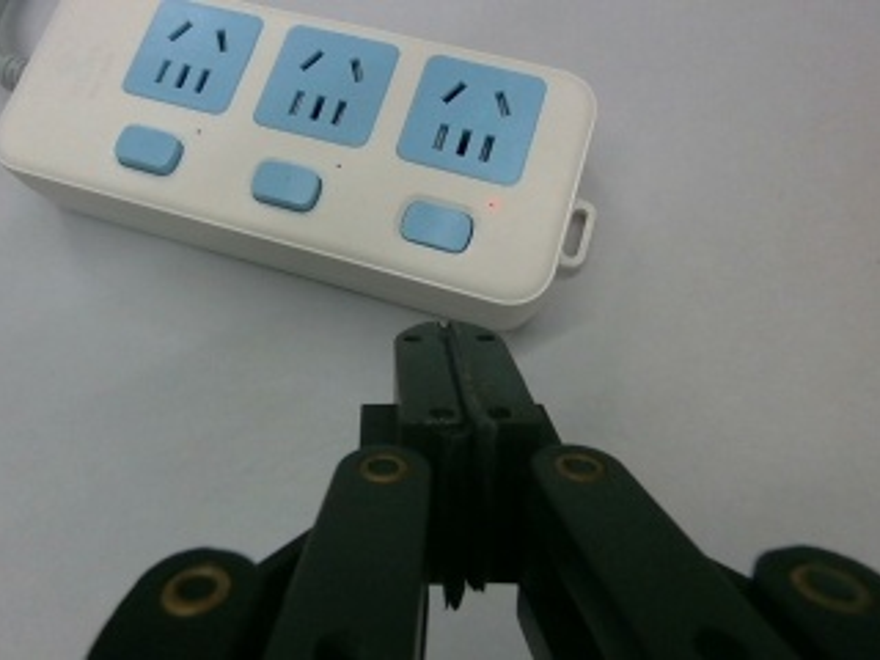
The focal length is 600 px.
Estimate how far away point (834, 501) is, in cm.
16.0
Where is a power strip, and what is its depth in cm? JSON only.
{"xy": [292, 152], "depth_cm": 16.5}
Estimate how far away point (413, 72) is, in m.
0.17
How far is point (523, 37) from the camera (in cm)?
20.3
